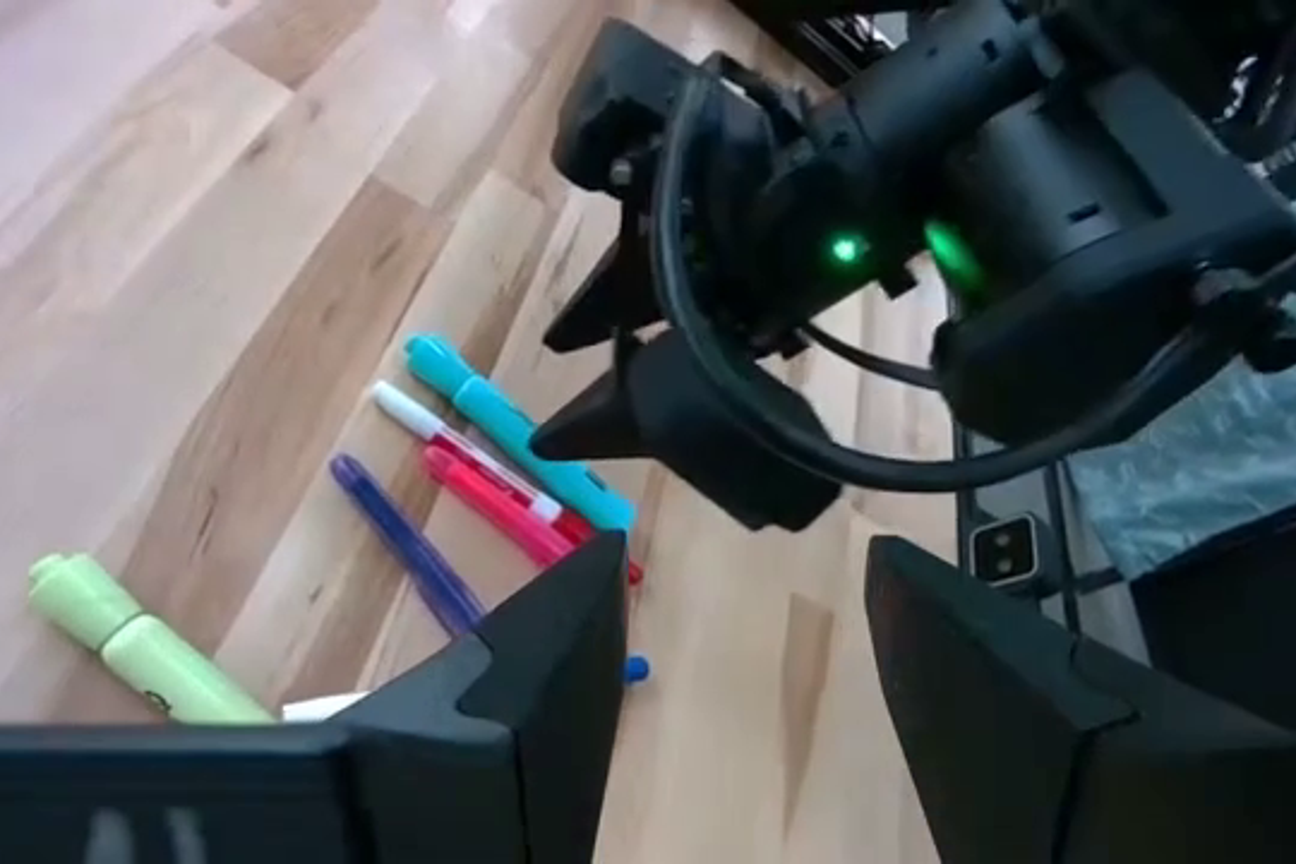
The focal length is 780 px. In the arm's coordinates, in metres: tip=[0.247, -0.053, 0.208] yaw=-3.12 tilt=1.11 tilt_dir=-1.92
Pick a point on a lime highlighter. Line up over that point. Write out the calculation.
Lime highlighter: at (80, 598)
Spot straight below the gripper: (339, 817)
Error right in the picture ~ -0.089 m
Error up in the picture ~ 0.044 m
Picture right, in the arm's axes = (cos(yaw), sin(yaw)) = (cos(-3.12), sin(-3.12)) = (-1.000, -0.022)
Picture up, in the arm's axes = (-sin(yaw), cos(yaw)) = (0.022, -1.000)
Move = error right * picture right + error up * picture up = -0.089 * (-1.000, -0.022) + 0.044 * (0.022, -1.000) = (0.090, -0.042) m
Goal = tip + move = (0.247, -0.053) + (0.090, -0.042) = (0.337, -0.095) m
Length of the move = sqrt(0.090**2 + (-0.042)**2) = 0.099 m
Lined up to begin with (within 0.02 m)? 0.099 >= 0.02, so no
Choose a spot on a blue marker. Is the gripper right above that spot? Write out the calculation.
Blue marker: at (438, 363)
Spot straight below the gripper: (339, 817)
Error right in the picture ~ -0.012 m, ignoring height (the point only appears right of the landing spot because of the viewpoint)
Error up in the picture ~ 0.169 m
Picture right, in the arm's axes = (cos(yaw), sin(yaw)) = (cos(-3.12), sin(-3.12)) = (-1.000, -0.022)
Picture up, in the arm's axes = (-sin(yaw), cos(yaw)) = (0.022, -1.000)
Move = error right * picture right + error up * picture up = -0.012 * (-1.000, -0.022) + 0.169 * (0.022, -1.000) = (0.016, -0.169) m
Goal = tip + move = (0.247, -0.053) + (0.016, -0.169) = (0.263, -0.222) m
Length of the move = sqrt(0.016**2 + (-0.169)**2) = 0.170 m
Lined up (within 0.02 m)? 0.170 >= 0.02, so no
